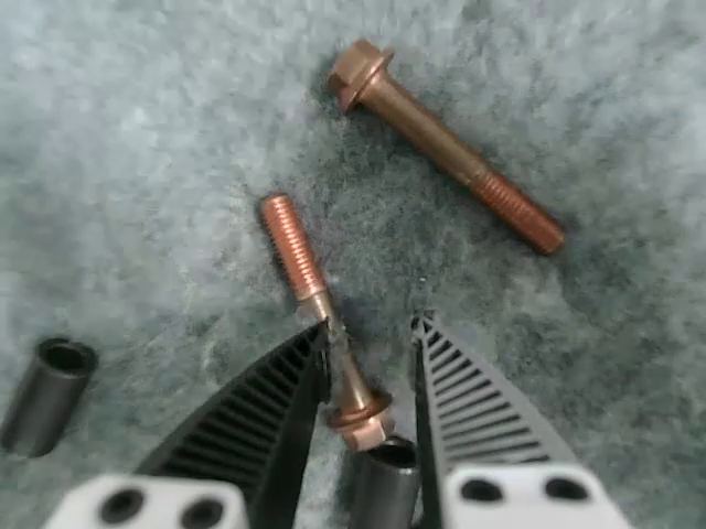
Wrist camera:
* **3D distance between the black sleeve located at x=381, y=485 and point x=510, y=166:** 9.8 cm
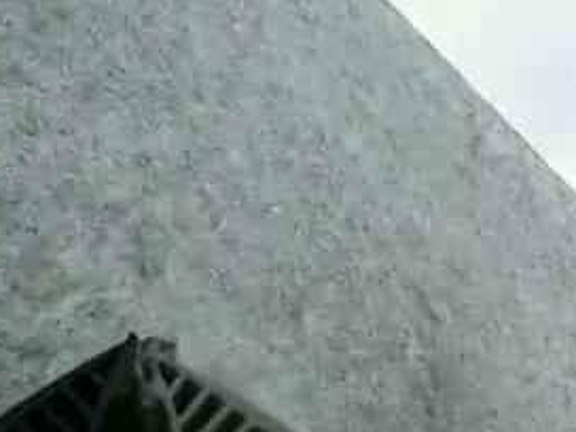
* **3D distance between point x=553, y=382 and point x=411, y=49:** 16.1 cm
